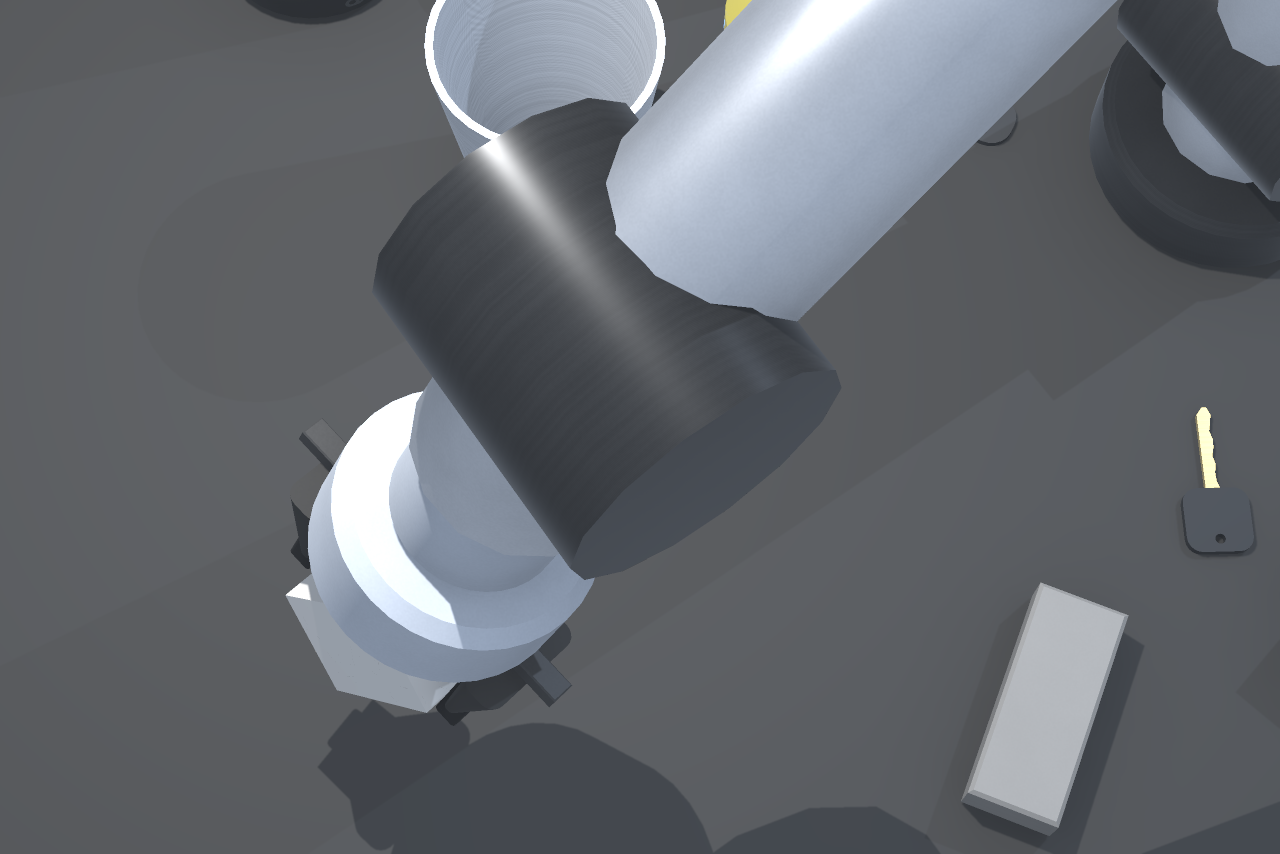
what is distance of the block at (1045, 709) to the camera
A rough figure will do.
About 0.80 m

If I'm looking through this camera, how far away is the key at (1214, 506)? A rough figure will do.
About 0.85 m

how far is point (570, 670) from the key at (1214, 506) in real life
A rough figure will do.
About 0.26 m

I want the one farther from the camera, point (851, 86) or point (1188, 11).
Point (1188, 11)

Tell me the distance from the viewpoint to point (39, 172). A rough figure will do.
About 0.90 m

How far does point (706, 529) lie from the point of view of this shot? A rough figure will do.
About 0.84 m

